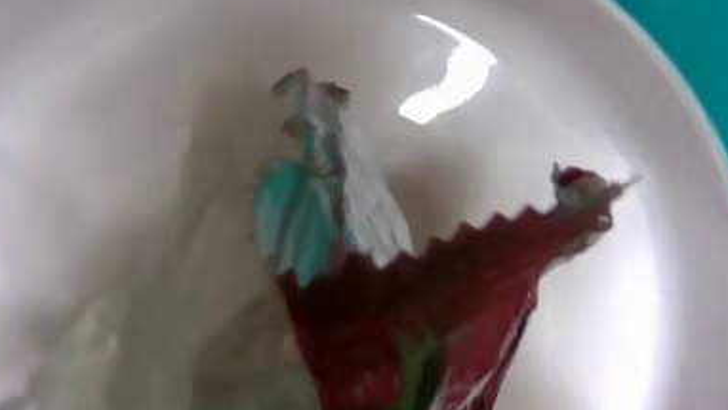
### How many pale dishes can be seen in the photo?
One

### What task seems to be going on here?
It looks like crumpled wrappers are being handled on or cleared from a dish, though the blur makes it hard to be sure.

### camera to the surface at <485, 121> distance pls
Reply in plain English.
It's roughly 0.131 m from the lens.

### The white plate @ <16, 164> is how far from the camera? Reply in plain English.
Looks like 0.126 m.

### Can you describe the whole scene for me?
A blurry close-up shows a shiny white dish on a teal surface. In it is a dark red, wrapper-like piece with a zigzag edge, next to a crumpled teal and silvery-white piece. Something pale and hard to make out is at the lower left.

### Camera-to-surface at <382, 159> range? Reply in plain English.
Maybe 0.133 m.

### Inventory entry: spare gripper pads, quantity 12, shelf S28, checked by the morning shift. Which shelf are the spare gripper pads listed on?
The spare gripper pads are listed on shelf S28.

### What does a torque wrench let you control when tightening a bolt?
How much twisting force is applied

